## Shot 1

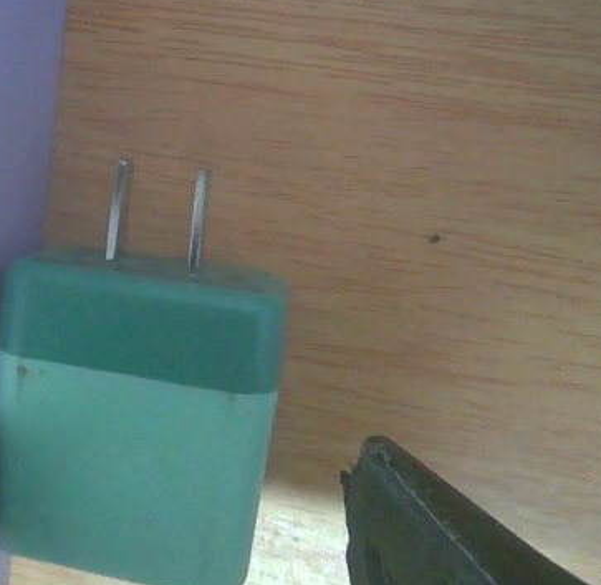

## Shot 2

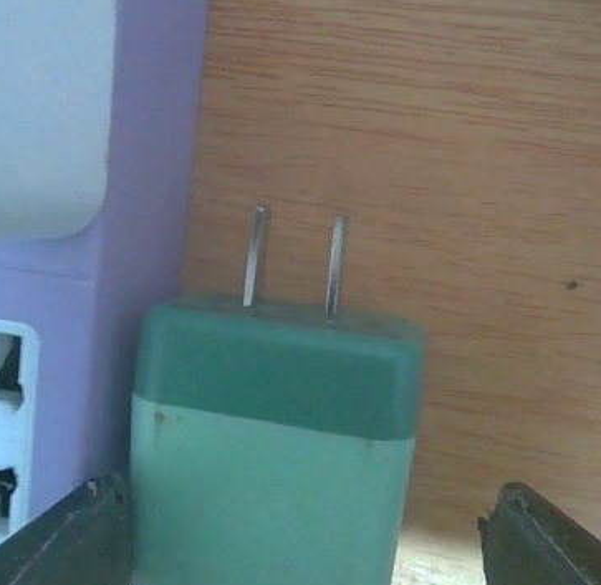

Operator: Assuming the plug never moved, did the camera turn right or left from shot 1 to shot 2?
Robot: left
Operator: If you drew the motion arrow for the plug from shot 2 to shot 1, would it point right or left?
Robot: left
